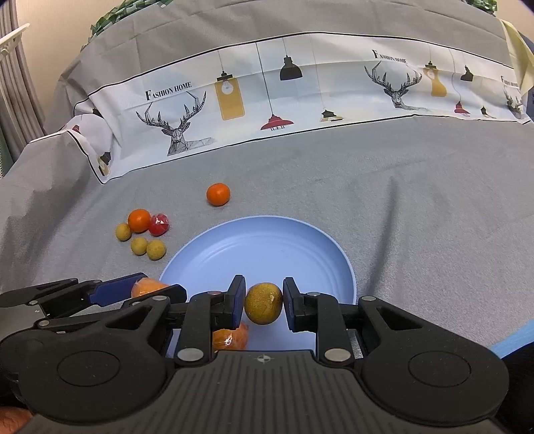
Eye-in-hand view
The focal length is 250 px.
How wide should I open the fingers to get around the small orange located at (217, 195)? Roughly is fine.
4 cm
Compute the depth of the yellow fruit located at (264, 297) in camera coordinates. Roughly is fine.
13 cm
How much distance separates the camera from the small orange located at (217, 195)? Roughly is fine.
38 cm
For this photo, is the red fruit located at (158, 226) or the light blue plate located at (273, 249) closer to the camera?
The light blue plate
